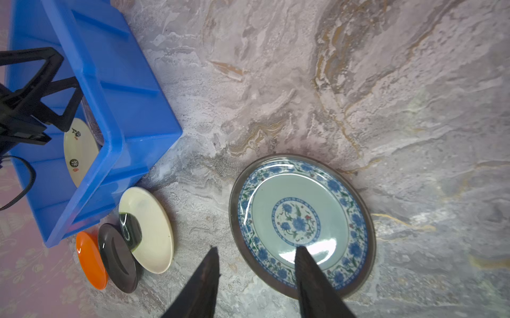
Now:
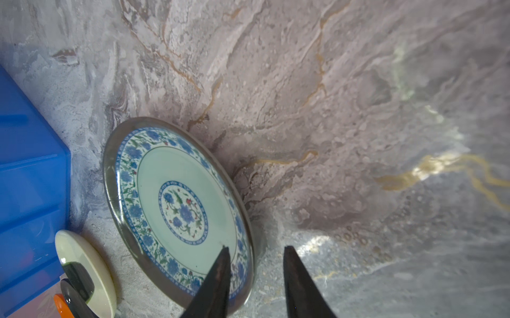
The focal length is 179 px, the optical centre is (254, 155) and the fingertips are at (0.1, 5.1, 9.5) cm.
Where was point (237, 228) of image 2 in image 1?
[349, 250]
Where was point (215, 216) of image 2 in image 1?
[329, 236]
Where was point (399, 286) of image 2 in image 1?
out of view
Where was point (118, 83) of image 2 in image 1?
[278, 114]
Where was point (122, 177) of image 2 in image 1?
[250, 179]
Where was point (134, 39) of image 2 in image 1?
[316, 98]
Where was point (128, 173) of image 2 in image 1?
[256, 178]
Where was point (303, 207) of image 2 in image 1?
[407, 254]
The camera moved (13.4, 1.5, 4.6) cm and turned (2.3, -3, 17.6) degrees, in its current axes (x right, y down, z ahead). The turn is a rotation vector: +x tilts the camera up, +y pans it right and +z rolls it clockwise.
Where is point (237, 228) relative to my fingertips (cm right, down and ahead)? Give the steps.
Match in image 1: (349, 250)
Lens distortion: small
Without the rotation = (349, 250) rotated by (-2.3, 3, -17.6) degrees = (390, 226)
Shift in x = 390 − 237 = 153 px
Pixels from centre = 390 − 254 = 136 px
Depth = (focal length × move right − pixels from centre × move ahead) / shift = (179 × 13.4 − 136 × 4.6) / 153 = (2398.6 − 625.6) / 153 = 1773 / 153 = 11.6 cm
Right of the camera ≈ -1.1 cm
Down from the camera ≈ 4.4 cm
From the fingertips = (right, down, depth) − fingertips = (-1.1, 4.4, 11.6) − (0.1, 5.1, 9.5) = (-1.2, -0.7, 2.1) cm
Would closing now pinch that exact spot? no
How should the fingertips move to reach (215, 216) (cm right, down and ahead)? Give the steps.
Match in image 1: (329, 236)
Lens distortion: small
Without the rotation = (329, 236) rotated by (-2.3, 3, -17.6) degrees = (365, 218)
Shift in x = 365 − 215 = 150 px
Pixels from centre = 365 − 254 = 111 px
Depth = (focal length × move right − pixels from centre × move ahead) / shift = (179 × 13.4 − 111 × 4.6) / 150 = (2398.6 − 510.6) / 150 = 1888 / 150 = 12.6 cm
Right of the camera ≈ -2.8 cm
Down from the camera ≈ 4.0 cm
From the fingertips = (right, down, depth) − fingertips = (-2.8, 4.0, 12.6) − (0.1, 5.1, 9.5) = (-2.9, -1.1, 3.1) cm
Would closing now pinch that exact spot? no
